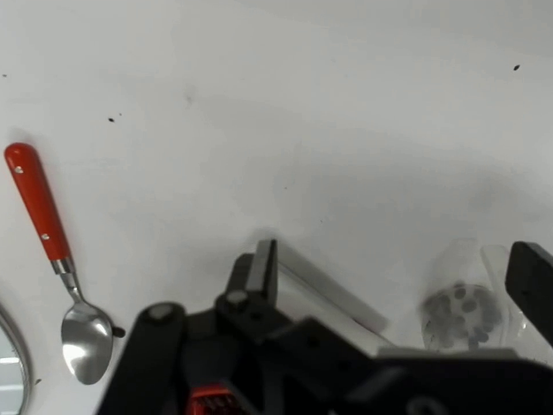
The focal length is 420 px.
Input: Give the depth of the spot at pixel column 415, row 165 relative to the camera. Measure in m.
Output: 0.280
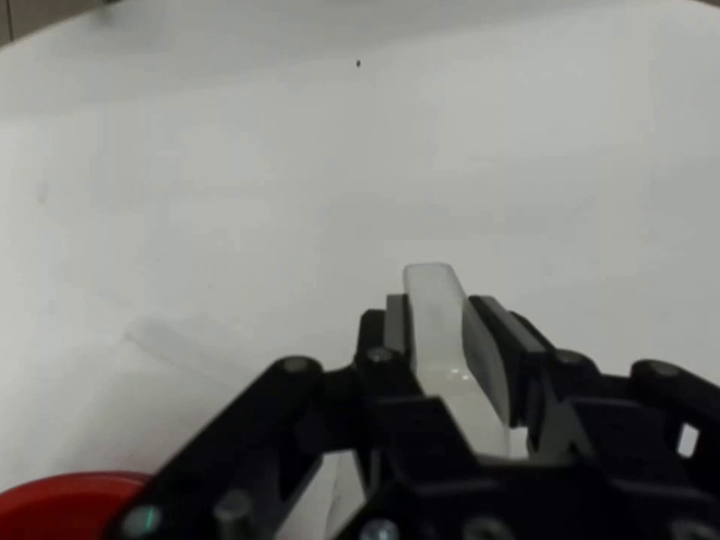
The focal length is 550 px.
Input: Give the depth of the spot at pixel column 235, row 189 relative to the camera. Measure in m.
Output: 0.310
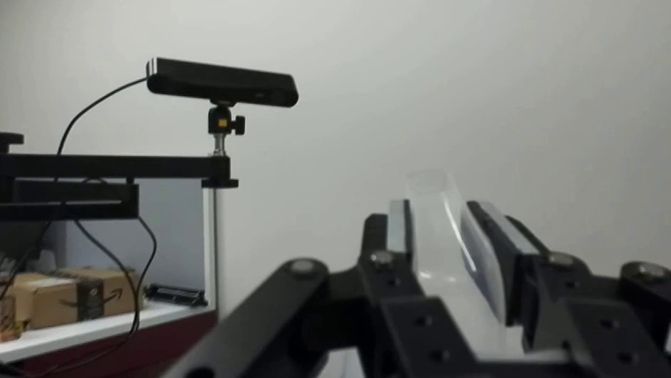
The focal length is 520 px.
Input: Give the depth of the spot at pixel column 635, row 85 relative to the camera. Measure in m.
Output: 0.982
